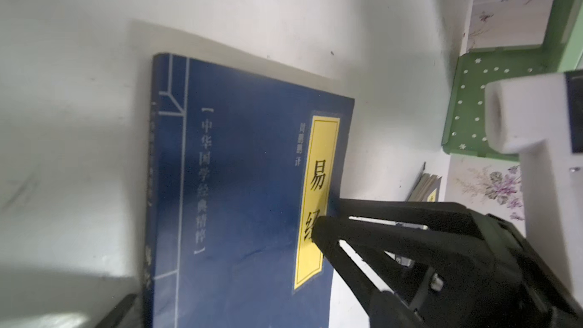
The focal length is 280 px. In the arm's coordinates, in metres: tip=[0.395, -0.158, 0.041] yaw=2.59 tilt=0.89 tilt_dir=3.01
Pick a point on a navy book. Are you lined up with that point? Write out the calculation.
Navy book: pixel (248, 136)
Going straight down, the gripper lands at: (205, 278)
Gap right in the picture ≈ 0.020 m
Gap up in the picture ≈ 0.051 m
Picture right, in the arm's axes = (cos(yaw), sin(yaw)) = (cos(2.59), sin(2.59)) = (-0.852, 0.524)
Picture up, in the arm's axes = (-sin(yaw), cos(yaw)) = (-0.524, -0.852)
Move = gap right * picture right + gap up * picture up = 0.020 * (-0.852, 0.524) + 0.051 * (-0.524, -0.852) = (-0.044, -0.033) m
Goal = tip + move = (0.395, -0.158) + (-0.044, -0.033) = (0.351, -0.191) m
Distance to move = sqrt((-0.044)^2 + (-0.033)^2) = 0.055 m
Lined up (within 0.02 m)? 0.055 >= 0.02, so no
